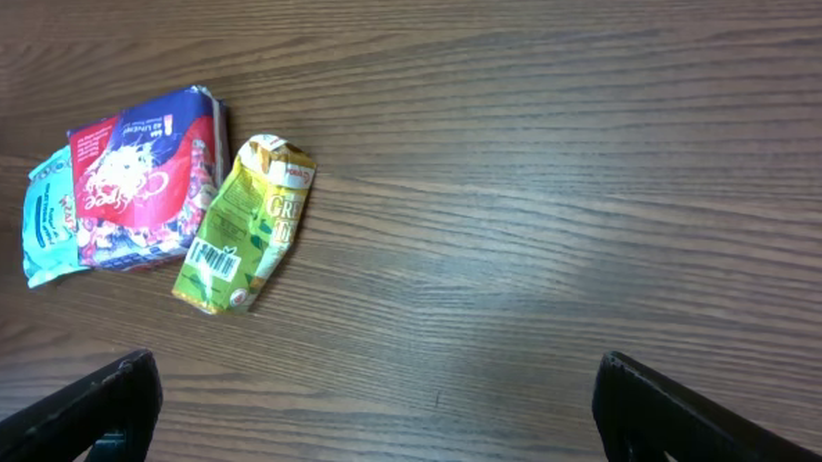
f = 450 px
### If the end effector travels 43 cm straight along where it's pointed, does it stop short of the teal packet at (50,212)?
no

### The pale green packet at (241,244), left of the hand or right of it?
left

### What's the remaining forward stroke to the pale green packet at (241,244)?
about 215 mm

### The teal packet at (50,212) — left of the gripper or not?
yes

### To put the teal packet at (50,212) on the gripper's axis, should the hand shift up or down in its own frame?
down

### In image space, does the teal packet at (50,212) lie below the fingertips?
no

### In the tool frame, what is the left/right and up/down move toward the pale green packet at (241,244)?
left 98 mm, then down 88 mm

